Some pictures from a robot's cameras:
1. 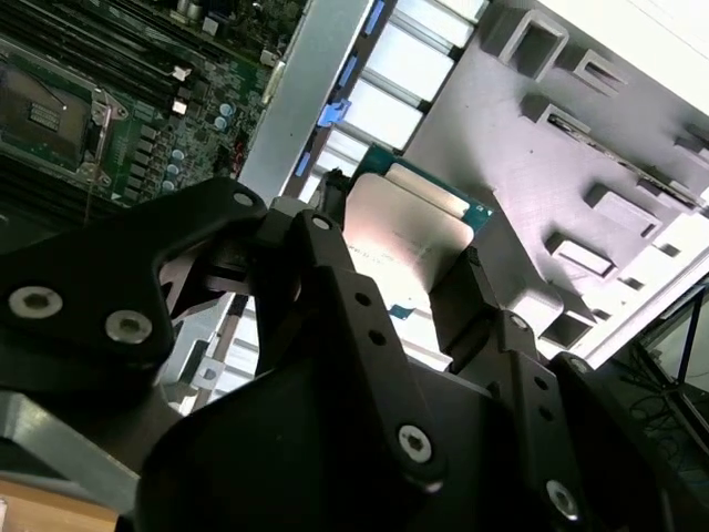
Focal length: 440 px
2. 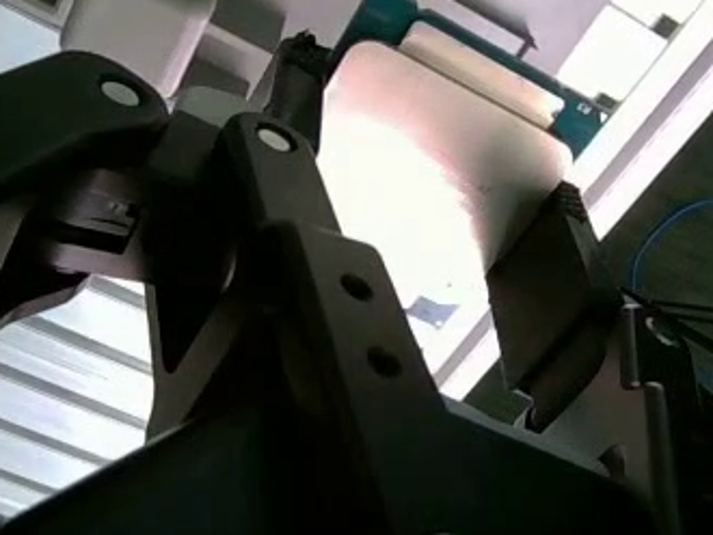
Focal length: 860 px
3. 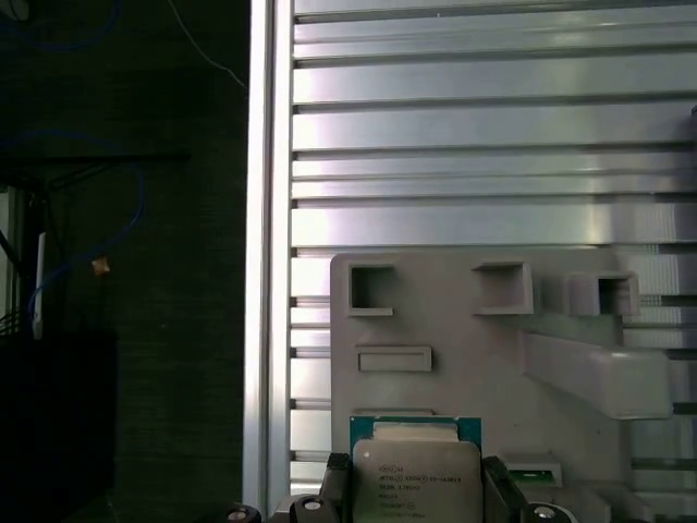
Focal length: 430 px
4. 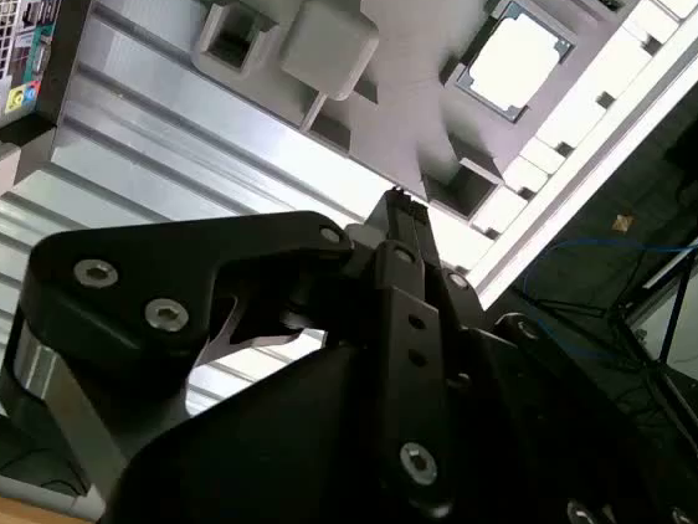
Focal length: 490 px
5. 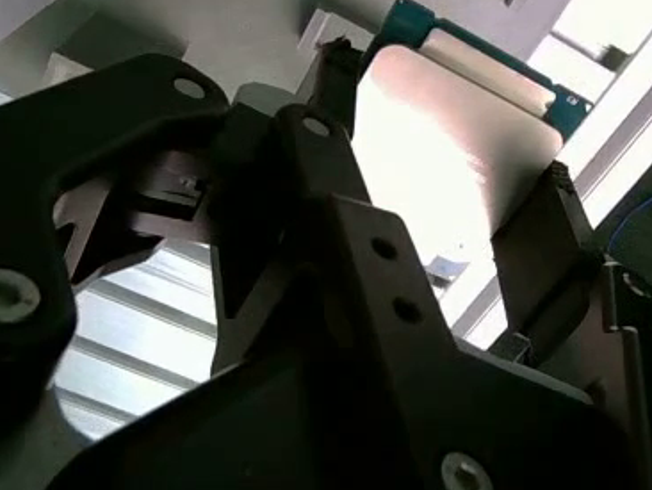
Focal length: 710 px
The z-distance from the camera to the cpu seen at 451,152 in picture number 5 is 14.2 cm.
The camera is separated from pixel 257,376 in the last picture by 7.4 cm.
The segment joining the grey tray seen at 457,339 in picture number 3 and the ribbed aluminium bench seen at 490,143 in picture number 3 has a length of 15.6 cm.
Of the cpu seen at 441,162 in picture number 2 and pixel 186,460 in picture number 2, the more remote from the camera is the cpu seen at 441,162 in picture number 2.
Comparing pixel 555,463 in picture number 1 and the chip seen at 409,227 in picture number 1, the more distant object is the chip seen at 409,227 in picture number 1.
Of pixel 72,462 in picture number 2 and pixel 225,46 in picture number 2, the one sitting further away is pixel 72,462 in picture number 2.
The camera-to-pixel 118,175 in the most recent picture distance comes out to 9.8 cm.
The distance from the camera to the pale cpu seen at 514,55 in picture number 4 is 28.4 cm.
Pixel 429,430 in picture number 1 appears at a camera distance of 6.7 cm.
